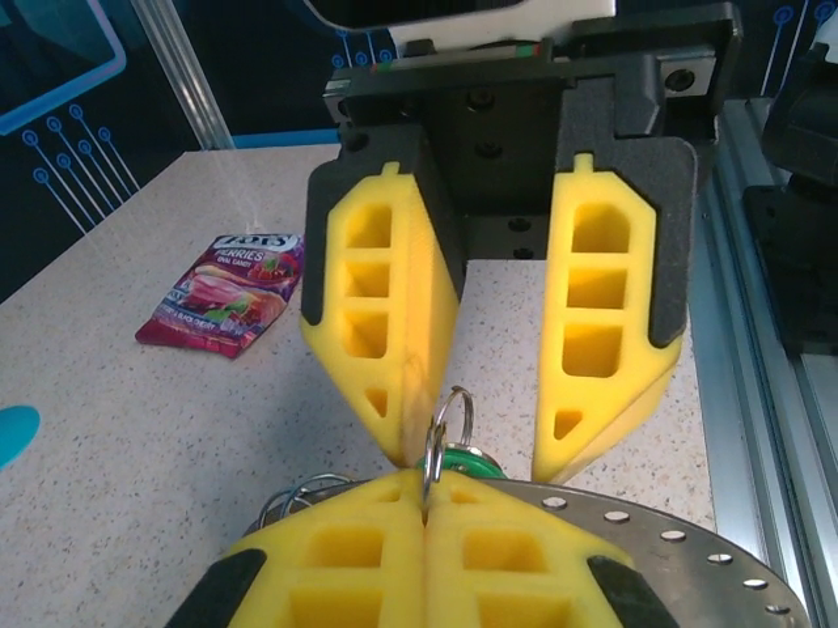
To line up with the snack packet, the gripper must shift left.
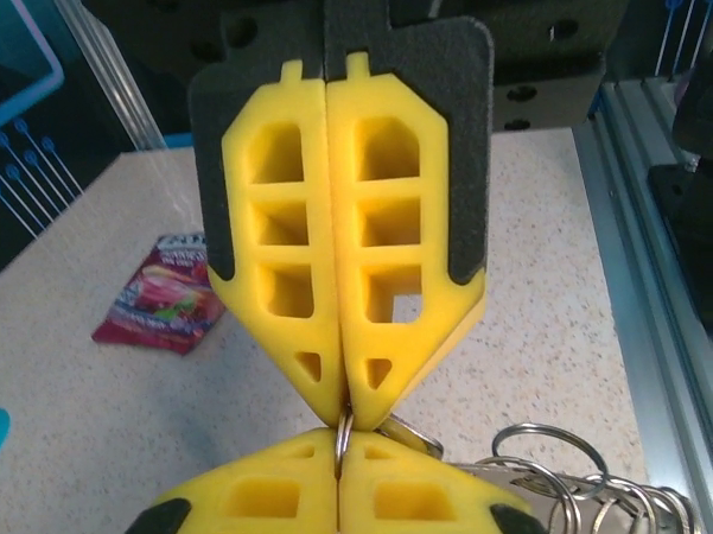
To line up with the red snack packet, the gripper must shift left.
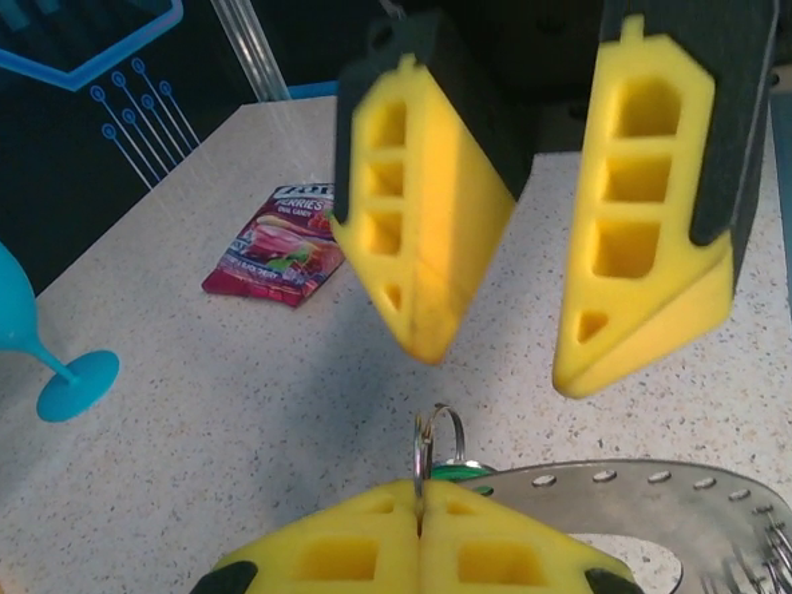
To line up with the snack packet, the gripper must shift left.
